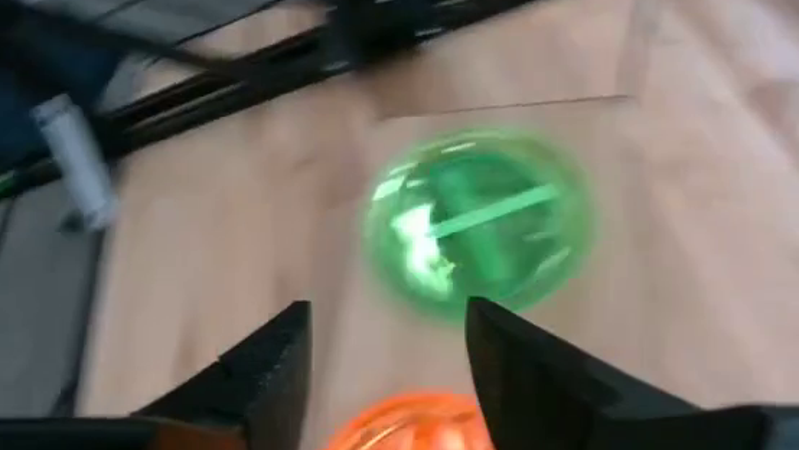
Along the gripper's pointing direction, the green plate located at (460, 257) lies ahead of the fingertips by 0.249 metres.
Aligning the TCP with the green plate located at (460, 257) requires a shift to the right.
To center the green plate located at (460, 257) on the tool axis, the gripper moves 0.079 metres to the right and 0.090 metres down.
